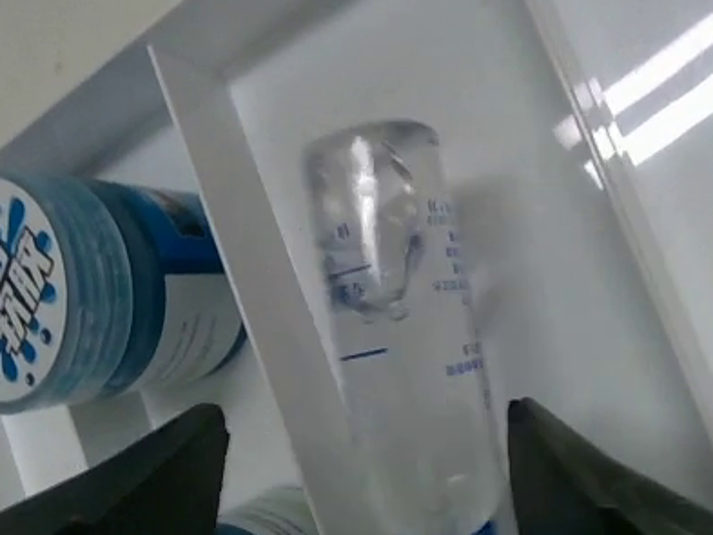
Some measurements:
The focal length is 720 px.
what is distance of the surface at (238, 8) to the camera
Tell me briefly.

Somewhere near 21.3 cm.

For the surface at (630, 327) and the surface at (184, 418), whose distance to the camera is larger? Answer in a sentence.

The more distant is the surface at (630, 327).

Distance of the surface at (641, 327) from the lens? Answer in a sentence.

The camera is 17.8 cm from the surface at (641, 327).

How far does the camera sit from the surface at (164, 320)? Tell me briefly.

Somewhere near 19.7 cm.

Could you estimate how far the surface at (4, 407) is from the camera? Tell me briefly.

About 18.9 cm from the camera.

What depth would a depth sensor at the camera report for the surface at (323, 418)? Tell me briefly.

20.5 cm from the camera.

